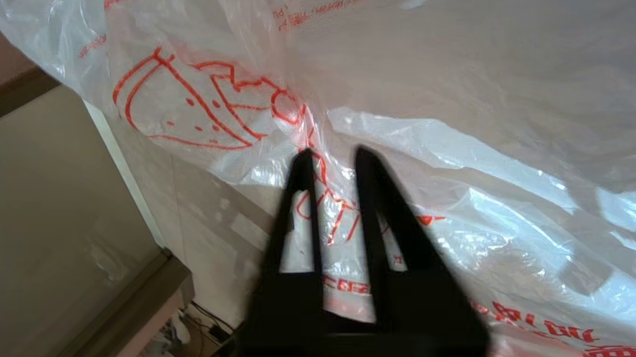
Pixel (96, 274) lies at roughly 75.1cm from the camera.
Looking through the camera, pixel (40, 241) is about 60.9cm away.
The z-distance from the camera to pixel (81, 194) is 63.7cm.
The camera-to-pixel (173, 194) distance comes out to 64.7cm.
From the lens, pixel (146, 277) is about 85.6cm away.
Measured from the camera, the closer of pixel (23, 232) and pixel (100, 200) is pixel (23, 232).
